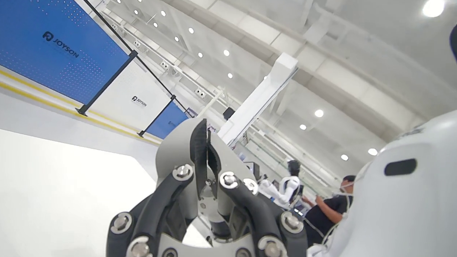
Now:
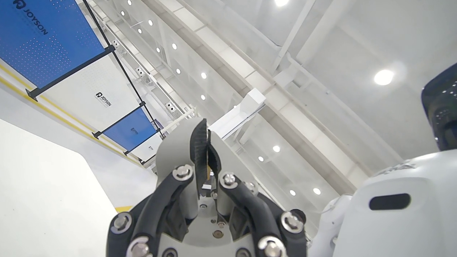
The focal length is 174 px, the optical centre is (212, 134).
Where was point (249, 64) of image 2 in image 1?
[272, 27]
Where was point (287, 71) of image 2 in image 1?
[318, 24]
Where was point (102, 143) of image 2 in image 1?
[147, 140]
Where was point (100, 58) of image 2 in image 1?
[128, 65]
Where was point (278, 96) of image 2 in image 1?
[312, 54]
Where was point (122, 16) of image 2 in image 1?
[136, 15]
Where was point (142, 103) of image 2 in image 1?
[172, 96]
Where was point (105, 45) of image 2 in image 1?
[127, 51]
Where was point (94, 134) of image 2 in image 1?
[139, 134]
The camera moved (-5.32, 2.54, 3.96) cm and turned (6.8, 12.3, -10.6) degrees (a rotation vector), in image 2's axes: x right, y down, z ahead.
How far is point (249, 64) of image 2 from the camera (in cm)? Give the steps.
In image 1: (272, 27)
Lens distortion: small
Corrected for the turn = (272, 27) rotated by (-6.8, -12.3, 10.6) degrees = (245, 66)
Shift in x = 245 - 249 = -4 px, too small to triangulate
Depth by eye ≈ 457.4 cm
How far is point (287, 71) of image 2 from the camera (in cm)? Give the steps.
In image 1: (318, 24)
Lens distortion: too large to triangulate
Depth by eye ≈ 393.4 cm
